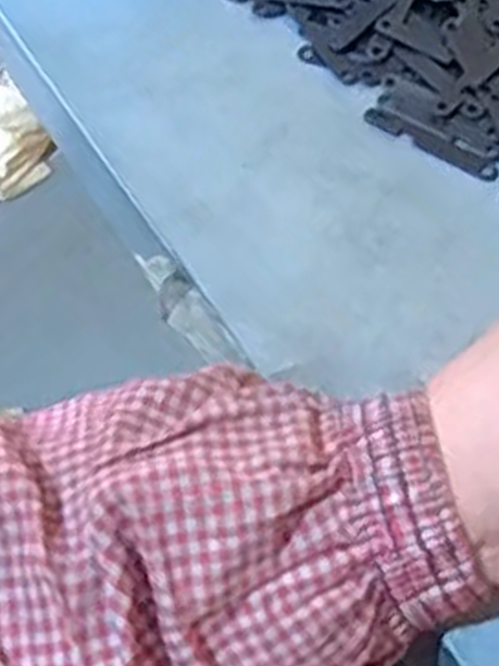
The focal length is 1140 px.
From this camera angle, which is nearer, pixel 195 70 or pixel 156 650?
pixel 156 650

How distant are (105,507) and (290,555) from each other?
49 mm

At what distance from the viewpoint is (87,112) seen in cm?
43.8

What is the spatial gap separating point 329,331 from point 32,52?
0.18 metres

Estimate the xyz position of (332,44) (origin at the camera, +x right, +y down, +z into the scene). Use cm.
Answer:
(3.5, -11.9, 46.4)

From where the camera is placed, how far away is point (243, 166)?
42.9 cm

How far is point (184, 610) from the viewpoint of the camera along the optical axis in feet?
0.94

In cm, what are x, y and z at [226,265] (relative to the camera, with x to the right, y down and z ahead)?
(-0.8, -2.4, 40.6)

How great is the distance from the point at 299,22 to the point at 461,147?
3.63 inches

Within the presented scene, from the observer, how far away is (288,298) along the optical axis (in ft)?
1.31

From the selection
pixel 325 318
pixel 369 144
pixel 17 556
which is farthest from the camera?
pixel 369 144

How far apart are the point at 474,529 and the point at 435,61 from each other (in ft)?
0.72

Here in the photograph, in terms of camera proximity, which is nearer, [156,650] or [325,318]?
[156,650]

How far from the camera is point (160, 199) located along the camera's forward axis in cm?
41.9

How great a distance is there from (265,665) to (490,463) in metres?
0.08

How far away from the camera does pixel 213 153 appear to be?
432 millimetres

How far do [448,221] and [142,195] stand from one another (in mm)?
113

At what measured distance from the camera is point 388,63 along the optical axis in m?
0.46

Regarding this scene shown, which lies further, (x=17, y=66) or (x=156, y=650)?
(x=17, y=66)

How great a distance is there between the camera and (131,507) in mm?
283

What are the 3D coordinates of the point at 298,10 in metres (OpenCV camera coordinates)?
(0.021, -0.137, 0.475)

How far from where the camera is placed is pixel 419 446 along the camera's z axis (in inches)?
11.83

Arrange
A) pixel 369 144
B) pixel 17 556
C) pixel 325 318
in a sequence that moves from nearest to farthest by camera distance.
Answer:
pixel 17 556 → pixel 325 318 → pixel 369 144
